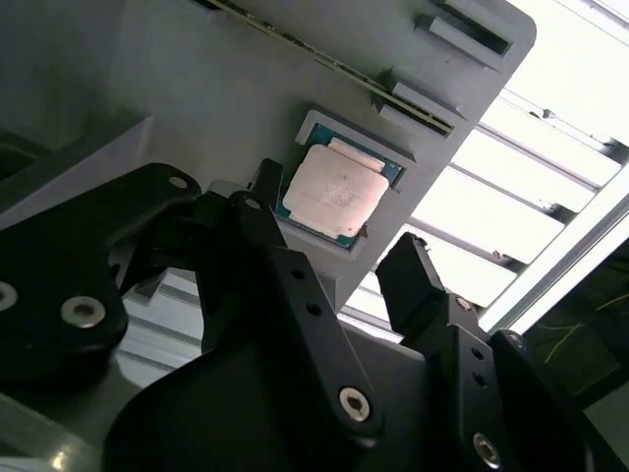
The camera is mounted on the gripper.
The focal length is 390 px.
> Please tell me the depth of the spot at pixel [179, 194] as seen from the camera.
Its depth is about 3.9 in.
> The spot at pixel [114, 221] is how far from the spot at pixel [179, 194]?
It comes to 0.9 in.
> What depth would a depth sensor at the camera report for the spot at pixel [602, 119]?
7.4 in, roughly.
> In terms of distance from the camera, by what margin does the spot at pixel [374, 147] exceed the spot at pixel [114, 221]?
The spot at pixel [374, 147] is farther by 4.1 in.
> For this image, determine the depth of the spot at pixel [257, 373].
Roughly 2.7 in from the viewpoint.
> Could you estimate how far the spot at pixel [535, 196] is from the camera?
Roughly 8.3 in.
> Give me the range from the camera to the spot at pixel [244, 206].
4.2 in.
